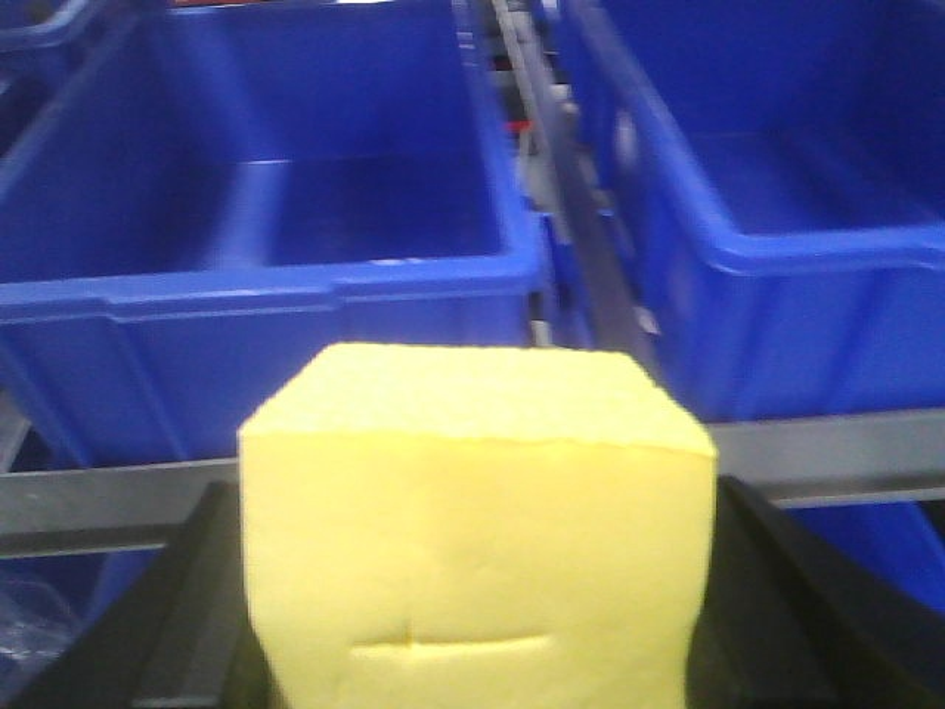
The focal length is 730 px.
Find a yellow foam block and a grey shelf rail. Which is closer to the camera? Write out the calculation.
Yellow foam block: pixel (476, 519), depth ≈ 8.2 cm
Grey shelf rail: pixel (827, 451), depth ≈ 52.7 cm
Comparison: 8.2 < 52.7
Answer: yellow foam block
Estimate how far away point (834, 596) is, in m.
0.080
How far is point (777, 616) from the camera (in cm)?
8.5
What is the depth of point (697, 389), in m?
0.501
